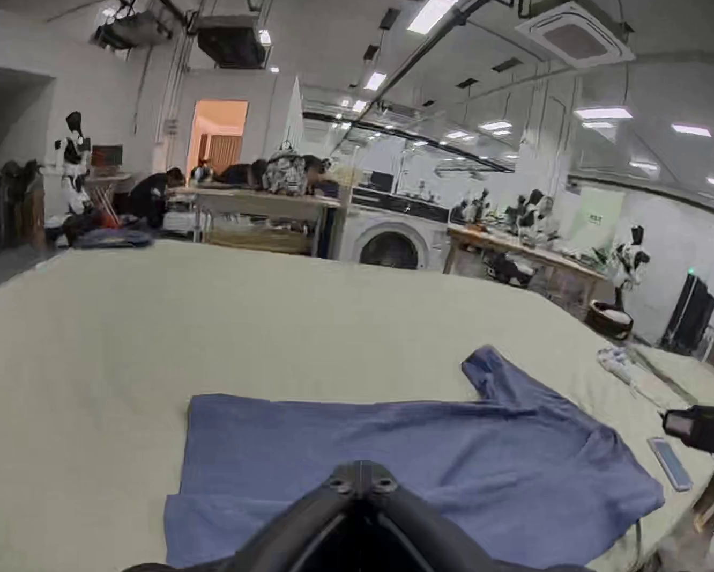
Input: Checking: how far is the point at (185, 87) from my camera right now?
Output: That's 192.2 in.
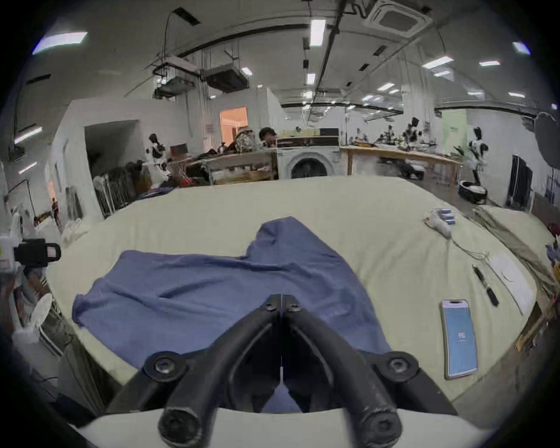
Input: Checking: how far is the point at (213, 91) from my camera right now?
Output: That's 195.7 in.
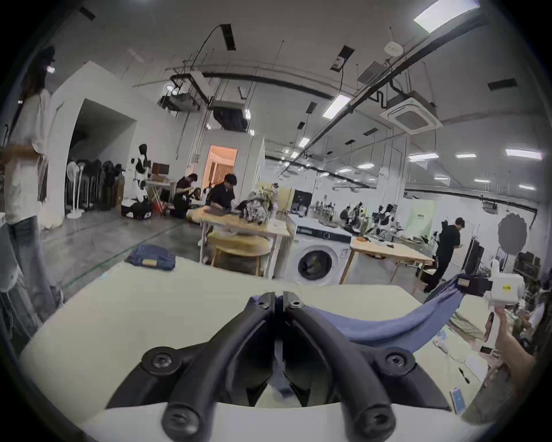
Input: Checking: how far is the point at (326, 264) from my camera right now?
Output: That's 63.1 in.
